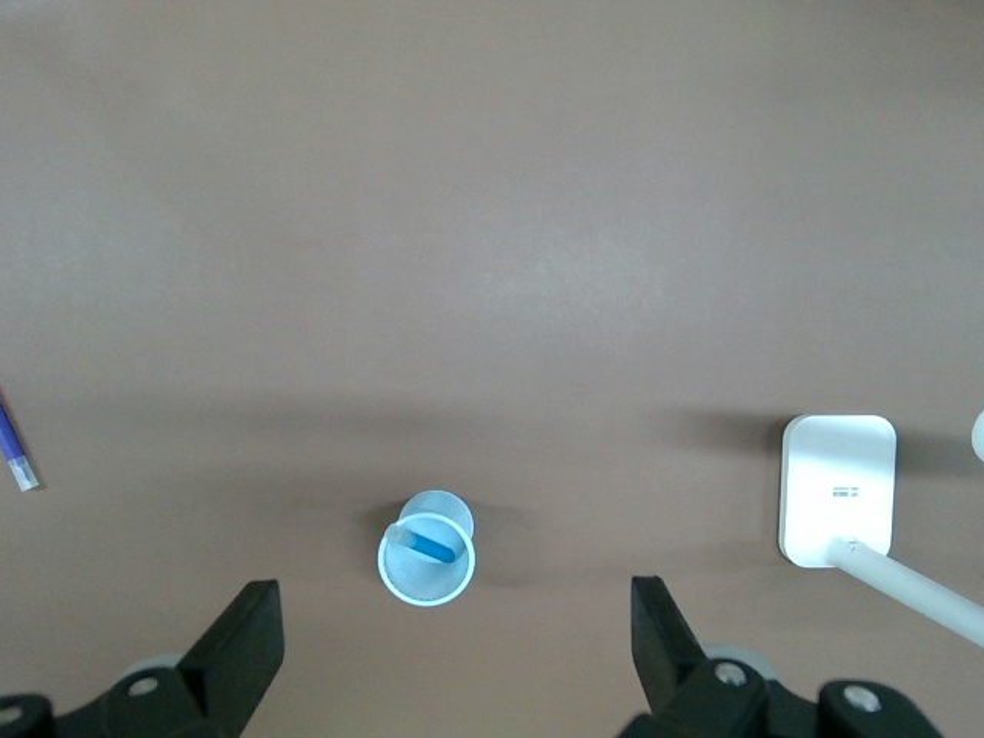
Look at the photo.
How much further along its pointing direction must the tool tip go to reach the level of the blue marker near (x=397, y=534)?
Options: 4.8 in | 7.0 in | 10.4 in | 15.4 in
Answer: 15.4 in
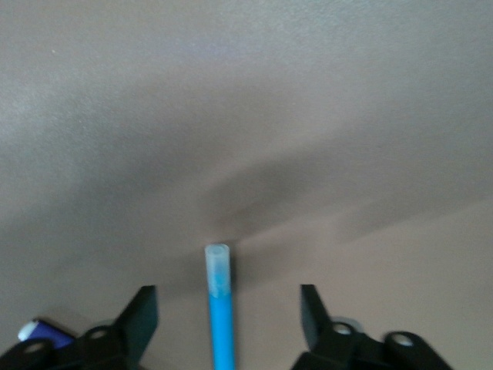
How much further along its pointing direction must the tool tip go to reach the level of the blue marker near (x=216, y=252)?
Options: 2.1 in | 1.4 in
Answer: 1.4 in
